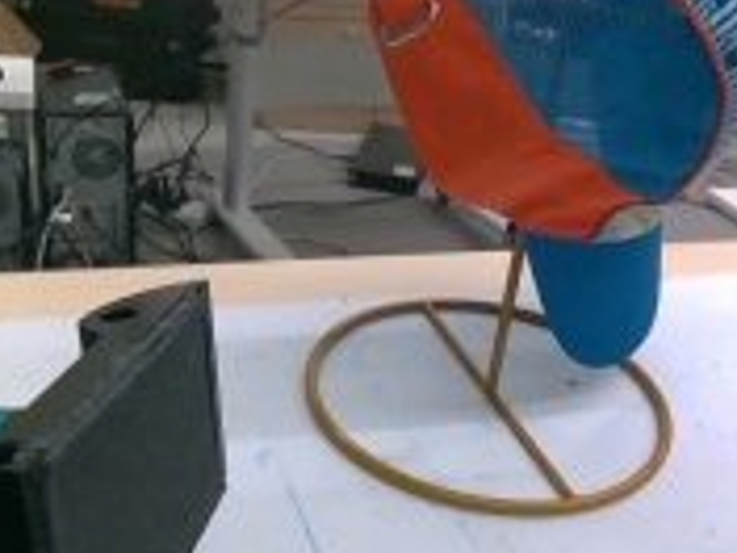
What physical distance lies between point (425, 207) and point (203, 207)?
572 mm

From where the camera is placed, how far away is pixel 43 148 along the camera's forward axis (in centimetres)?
164.2

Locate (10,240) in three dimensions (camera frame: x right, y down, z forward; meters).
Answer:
(-0.560, -0.055, 1.503)

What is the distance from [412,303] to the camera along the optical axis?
0.461 metres

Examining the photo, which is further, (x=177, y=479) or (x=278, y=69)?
(x=278, y=69)

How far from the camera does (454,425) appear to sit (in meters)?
0.376

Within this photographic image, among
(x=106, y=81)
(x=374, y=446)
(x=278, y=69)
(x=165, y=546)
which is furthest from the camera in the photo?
(x=278, y=69)

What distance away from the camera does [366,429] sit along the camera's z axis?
0.369 m

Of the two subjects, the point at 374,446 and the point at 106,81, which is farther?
the point at 106,81

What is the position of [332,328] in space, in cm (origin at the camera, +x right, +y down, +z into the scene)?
(-1.6, 2.5, 43.0)

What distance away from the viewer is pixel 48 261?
63.15 inches

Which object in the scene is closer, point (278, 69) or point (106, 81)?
point (106, 81)

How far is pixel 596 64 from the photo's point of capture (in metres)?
0.266

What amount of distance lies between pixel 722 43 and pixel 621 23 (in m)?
0.032

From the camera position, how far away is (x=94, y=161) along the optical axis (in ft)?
5.553

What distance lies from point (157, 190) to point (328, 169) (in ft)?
1.767

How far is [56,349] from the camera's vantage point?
40.3 cm

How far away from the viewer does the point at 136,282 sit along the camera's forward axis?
0.488 m

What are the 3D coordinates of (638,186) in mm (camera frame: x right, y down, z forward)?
(92, -30, 301)

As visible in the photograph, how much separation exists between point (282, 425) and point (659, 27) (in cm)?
20.8

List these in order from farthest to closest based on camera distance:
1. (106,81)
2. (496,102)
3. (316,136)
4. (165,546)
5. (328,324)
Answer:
(316,136) > (106,81) > (328,324) > (496,102) > (165,546)

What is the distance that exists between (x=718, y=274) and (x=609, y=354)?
19.4 centimetres

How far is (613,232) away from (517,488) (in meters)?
0.105
